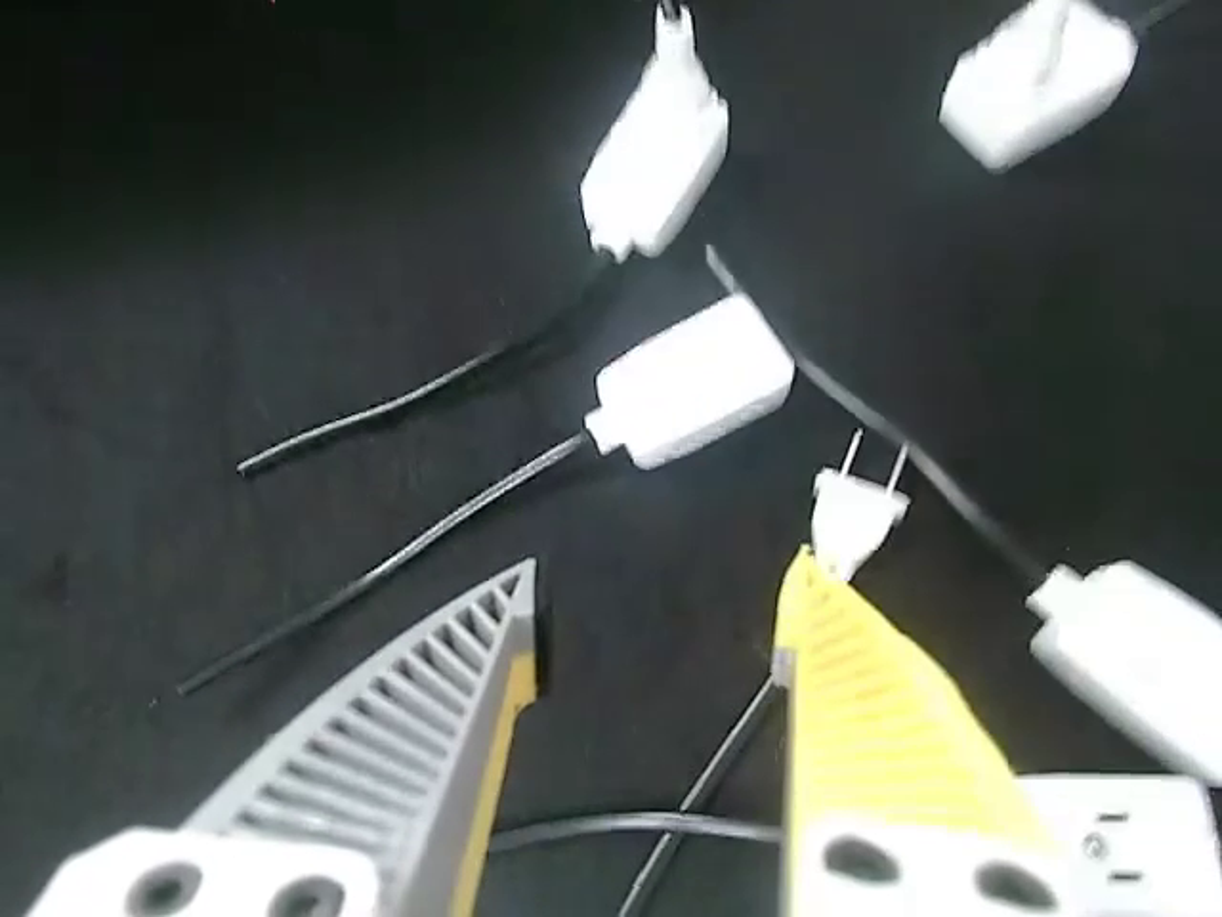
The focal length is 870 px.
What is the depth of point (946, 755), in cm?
8.2
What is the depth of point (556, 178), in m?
0.282
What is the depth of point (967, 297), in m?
0.255
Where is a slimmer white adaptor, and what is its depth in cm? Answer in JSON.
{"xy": [655, 142], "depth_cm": 25.6}
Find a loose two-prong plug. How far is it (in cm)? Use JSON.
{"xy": [860, 507], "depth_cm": 22.7}
